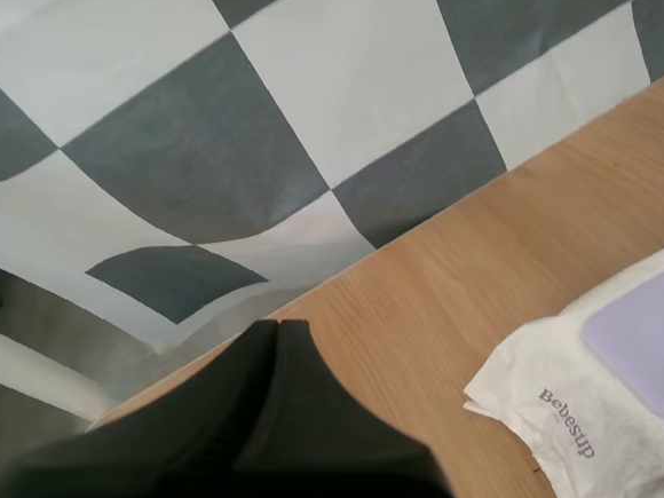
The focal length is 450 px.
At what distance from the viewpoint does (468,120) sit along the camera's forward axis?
40.7 centimetres

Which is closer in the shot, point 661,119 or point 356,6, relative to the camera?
point 356,6

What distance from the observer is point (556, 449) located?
246 mm

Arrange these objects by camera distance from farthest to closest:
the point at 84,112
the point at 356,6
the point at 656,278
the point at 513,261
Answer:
the point at 513,261 → the point at 356,6 → the point at 84,112 → the point at 656,278

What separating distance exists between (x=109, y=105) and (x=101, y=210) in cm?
9.0

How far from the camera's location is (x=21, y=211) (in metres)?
0.354

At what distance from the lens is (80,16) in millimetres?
294

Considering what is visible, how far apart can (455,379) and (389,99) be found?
238 millimetres

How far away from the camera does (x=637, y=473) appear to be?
207mm

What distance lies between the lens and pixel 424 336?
36.4cm

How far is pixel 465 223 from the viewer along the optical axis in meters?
0.415

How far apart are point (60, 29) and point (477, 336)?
14.46 inches

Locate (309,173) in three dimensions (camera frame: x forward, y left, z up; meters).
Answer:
(0.401, 0.020, 0.068)

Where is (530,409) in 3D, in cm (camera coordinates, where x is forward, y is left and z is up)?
(26.3, -11.8, -9.5)

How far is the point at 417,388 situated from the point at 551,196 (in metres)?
0.206

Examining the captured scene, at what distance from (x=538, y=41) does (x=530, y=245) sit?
0.591 ft

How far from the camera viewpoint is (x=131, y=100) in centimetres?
32.9

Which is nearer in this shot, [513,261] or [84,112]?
[84,112]

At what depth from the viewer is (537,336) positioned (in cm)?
26.3

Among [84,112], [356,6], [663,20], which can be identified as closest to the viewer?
[84,112]

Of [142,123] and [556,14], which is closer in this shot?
[142,123]

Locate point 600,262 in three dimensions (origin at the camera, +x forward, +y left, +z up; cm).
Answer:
(33.5, -20.3, -1.0)

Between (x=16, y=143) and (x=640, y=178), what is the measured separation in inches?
19.08
